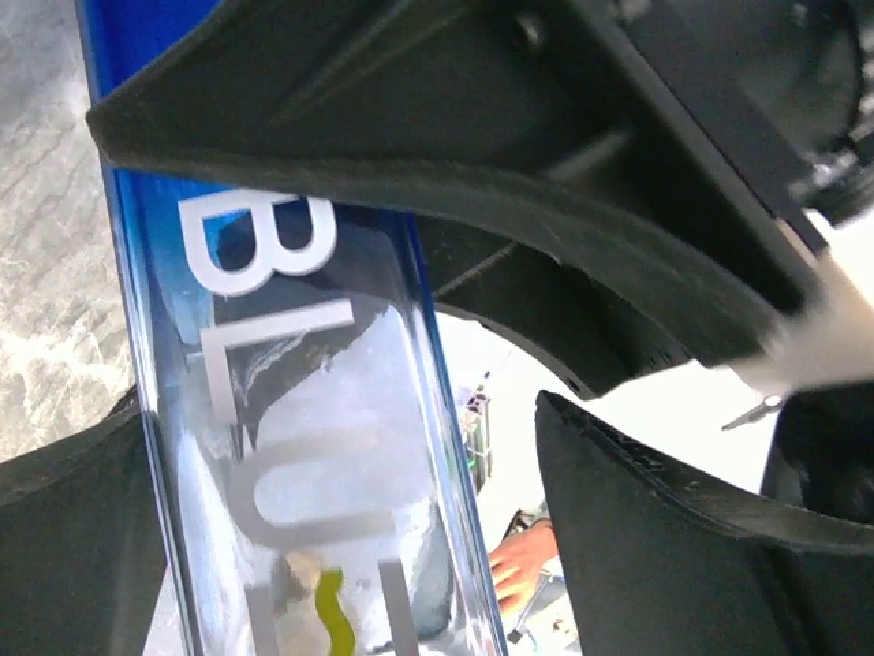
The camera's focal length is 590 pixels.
distance camera the wine bottle at (294, 451)
Measure in mm. Tell me briefly. Approximately 108 millimeters.
Tell me which way, left or right, the TCP should go for the wine bottle at (294, 451). Tell me briefly. It's left for the wine bottle at (294, 451).
